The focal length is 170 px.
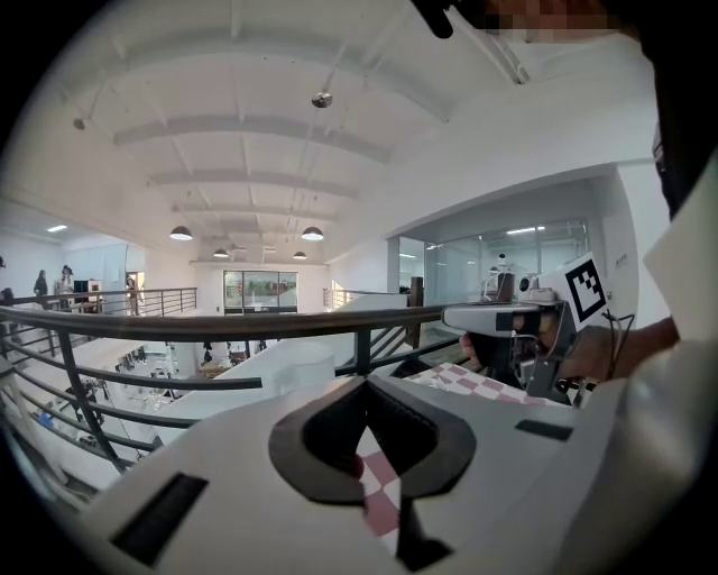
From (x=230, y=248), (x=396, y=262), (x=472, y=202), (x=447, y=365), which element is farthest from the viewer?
(x=230, y=248)

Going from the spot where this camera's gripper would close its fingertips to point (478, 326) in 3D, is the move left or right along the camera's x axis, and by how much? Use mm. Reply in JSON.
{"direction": "right", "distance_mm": 109}

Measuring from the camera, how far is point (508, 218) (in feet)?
6.711

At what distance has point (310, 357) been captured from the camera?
1.104 ft

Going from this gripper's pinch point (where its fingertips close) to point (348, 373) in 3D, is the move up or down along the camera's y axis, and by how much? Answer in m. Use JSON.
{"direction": "down", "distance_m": 0.278}

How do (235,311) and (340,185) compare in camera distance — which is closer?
(340,185)

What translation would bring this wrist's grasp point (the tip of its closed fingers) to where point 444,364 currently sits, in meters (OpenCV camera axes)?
(0.408, 0.316, 0.662)

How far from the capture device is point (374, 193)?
3476 millimetres

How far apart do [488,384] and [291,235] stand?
6.471 meters

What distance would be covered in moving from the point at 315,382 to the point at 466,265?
438.0cm

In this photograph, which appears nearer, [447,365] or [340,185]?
[447,365]

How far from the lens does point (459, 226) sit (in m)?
2.704

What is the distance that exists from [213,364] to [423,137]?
9.371m

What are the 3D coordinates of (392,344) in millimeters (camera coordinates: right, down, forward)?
(462, 824, 2566)

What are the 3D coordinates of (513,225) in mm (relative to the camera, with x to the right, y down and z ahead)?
(2667, -1178, 2305)

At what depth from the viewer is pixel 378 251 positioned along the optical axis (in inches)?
152.87

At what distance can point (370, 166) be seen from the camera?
321.1 cm

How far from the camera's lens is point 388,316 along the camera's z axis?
69.5 centimetres

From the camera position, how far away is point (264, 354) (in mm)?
1814

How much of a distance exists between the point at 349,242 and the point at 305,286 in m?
2.356

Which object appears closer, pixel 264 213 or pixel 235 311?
pixel 264 213

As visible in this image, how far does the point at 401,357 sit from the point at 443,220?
249.3cm

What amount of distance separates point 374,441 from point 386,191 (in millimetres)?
3639

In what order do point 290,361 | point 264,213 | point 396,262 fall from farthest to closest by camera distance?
point 264,213
point 396,262
point 290,361

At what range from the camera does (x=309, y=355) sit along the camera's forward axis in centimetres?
34.6

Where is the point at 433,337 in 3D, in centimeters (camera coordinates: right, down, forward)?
(160.4, 103.7, 360.0)

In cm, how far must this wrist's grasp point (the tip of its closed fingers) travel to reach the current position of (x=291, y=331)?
48.7
